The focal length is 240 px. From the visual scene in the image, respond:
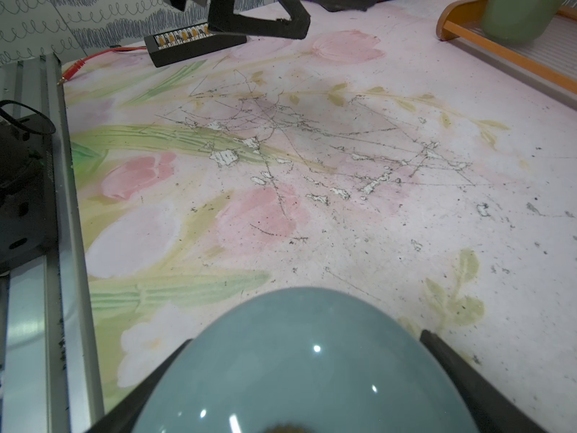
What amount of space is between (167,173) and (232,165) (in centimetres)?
6.0

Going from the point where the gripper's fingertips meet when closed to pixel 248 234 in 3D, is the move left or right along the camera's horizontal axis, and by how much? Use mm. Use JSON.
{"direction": "left", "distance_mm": 38}

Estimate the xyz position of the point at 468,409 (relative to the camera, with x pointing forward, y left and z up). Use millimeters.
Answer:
(60, -47, -47)

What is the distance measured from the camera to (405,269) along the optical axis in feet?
0.519

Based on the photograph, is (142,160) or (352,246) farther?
(142,160)

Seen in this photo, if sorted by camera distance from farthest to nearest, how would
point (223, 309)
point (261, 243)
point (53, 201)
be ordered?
point (53, 201) → point (261, 243) → point (223, 309)

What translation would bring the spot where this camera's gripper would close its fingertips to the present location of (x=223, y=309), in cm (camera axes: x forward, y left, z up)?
(6.3, 4.9, -0.6)

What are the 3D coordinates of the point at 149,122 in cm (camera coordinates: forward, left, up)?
(28.6, 15.6, 9.9)

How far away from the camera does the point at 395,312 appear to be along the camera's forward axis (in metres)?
0.145

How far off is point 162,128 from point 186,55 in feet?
0.528

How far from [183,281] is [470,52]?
43.4cm

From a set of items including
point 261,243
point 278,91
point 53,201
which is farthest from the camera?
point 278,91

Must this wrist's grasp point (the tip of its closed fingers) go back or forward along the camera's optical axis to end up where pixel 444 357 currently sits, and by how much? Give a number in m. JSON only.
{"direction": "back", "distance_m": 0.022}

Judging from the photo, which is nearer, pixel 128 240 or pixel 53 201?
pixel 128 240

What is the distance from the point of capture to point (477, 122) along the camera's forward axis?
0.232m

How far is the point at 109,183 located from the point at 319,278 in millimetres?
209

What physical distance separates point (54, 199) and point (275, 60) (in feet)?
0.961

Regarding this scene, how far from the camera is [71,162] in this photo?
0.260 meters

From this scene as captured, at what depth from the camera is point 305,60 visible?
33.9 centimetres

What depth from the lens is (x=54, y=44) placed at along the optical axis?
0.417m

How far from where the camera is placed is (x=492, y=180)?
0.625 ft

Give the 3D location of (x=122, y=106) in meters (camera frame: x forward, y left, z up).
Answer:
(0.310, 0.200, 0.125)

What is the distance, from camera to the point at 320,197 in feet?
0.659

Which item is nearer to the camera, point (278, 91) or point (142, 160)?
point (142, 160)

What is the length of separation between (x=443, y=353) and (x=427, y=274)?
0.294ft

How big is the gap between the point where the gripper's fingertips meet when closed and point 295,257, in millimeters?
80

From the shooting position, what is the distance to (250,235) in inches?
7.37
